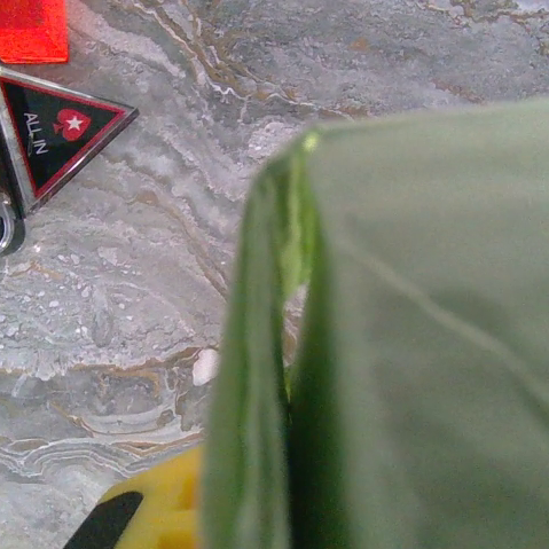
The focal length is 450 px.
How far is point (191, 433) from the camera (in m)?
0.228
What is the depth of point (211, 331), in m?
0.230
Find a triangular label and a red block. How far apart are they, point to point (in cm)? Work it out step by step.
Triangular label: at (57, 126), depth ≈ 21.1 cm
Red block: at (24, 31), depth ≈ 18.9 cm
Offset across the image ≈ 3.3 cm
Depth offset = 21.1 − 18.9 = 2.2 cm
Straight-line distance = √(offset across the image² + depth offset²) = √(3.3² + 2.2²) = 4.0 cm
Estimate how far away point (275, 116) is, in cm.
23.5
